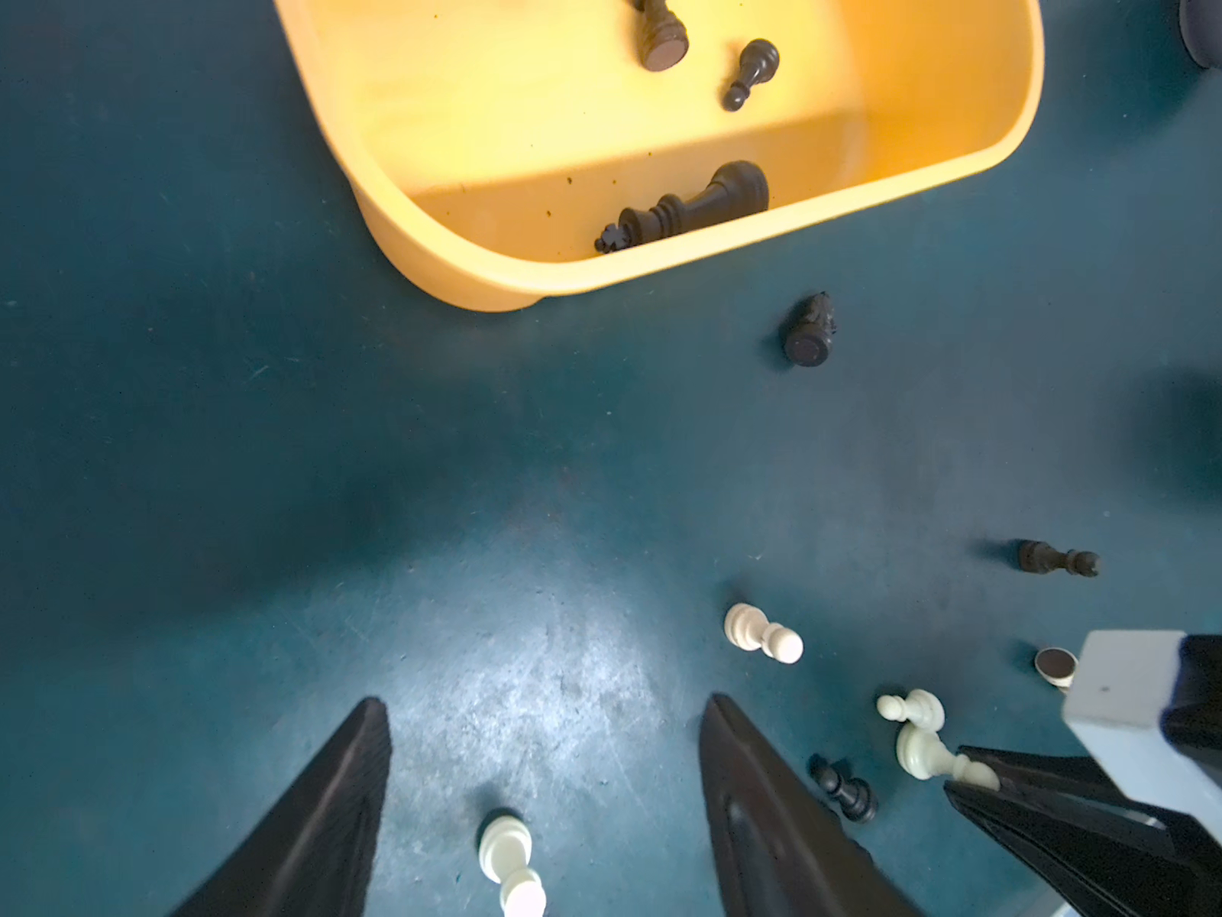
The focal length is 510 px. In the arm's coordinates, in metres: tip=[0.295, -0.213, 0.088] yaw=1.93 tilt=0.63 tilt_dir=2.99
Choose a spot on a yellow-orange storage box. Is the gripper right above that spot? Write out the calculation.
Yellow-orange storage box: at (505, 277)
Spot straight below the gripper: (463, 629)
Offset right in the image: about -0.004 m
Offset up in the image: about 0.085 m
Image right, in the arm's axes = (cos(yaw), sin(yaw)) = (cos(1.93), sin(1.93)) = (-0.352, 0.936)
Image up, in the arm's axes = (-sin(yaw), cos(yaw)) = (-0.936, -0.352)
Move = offset right * image right + offset up * image up = -0.004 * (-0.352, 0.936) + 0.085 * (-0.936, -0.352) = (-0.078, -0.034) m
Goal = tip + move = (0.295, -0.213) + (-0.078, -0.034) = (0.217, -0.247) m
Length of the move = sqrt((-0.078)^2 + (-0.034)^2) = 0.085 m
Lined up (within 0.02 m)? 0.085 >= 0.02, so no
